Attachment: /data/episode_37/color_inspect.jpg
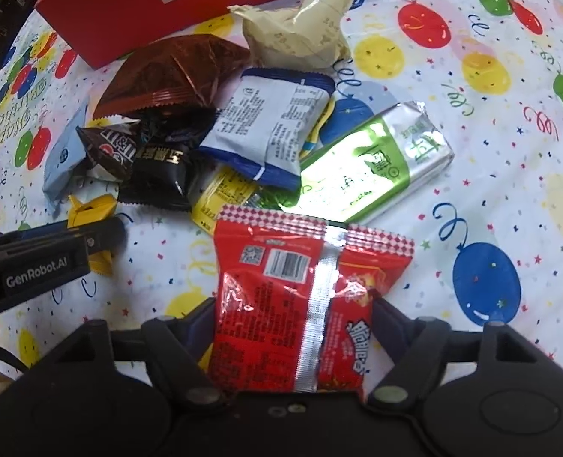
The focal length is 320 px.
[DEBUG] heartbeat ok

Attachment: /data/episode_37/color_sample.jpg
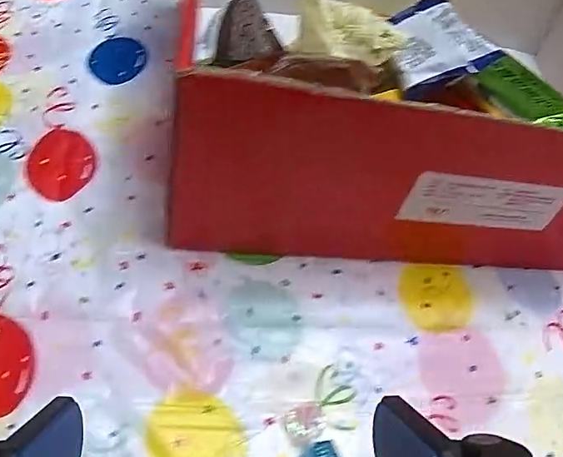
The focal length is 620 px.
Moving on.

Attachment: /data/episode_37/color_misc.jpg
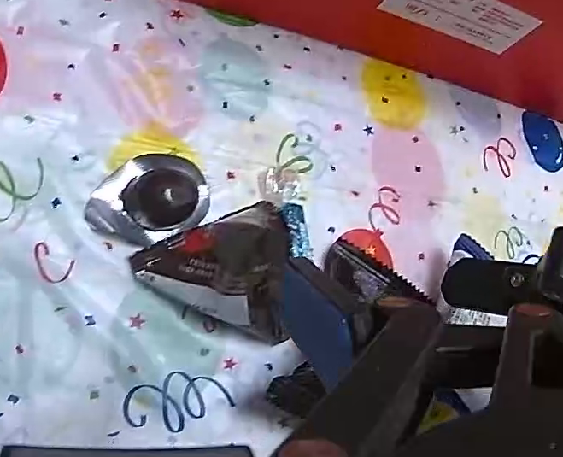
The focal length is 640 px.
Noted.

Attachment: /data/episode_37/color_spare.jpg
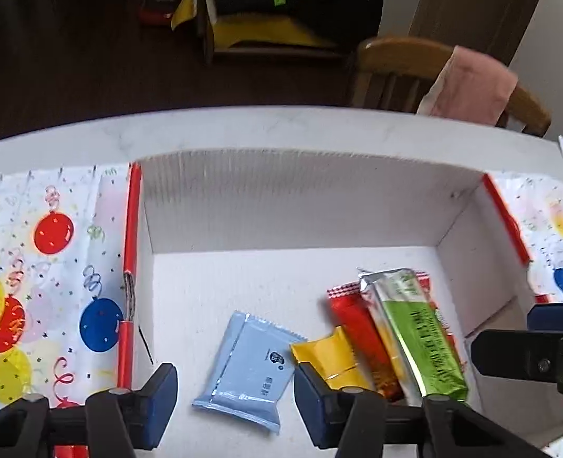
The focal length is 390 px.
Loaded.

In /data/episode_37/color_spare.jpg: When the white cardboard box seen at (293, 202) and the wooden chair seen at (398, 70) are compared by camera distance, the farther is the wooden chair.
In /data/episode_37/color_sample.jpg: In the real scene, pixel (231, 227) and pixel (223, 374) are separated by 0.066 meters, point to point.
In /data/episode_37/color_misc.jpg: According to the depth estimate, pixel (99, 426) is 0.215 meters from the camera.
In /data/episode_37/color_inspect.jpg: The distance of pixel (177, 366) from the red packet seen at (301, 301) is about 0.070 meters.
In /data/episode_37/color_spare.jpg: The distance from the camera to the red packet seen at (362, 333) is 0.282 meters.
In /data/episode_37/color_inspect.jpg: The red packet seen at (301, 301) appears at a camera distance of 0.128 meters.
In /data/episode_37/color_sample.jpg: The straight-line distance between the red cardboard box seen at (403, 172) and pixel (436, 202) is 0.028 meters.
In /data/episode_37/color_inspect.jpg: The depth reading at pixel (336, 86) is 0.202 meters.
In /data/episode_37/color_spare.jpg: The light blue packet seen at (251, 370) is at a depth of 0.259 meters.
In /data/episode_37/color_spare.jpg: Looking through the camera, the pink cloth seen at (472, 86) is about 0.698 meters away.
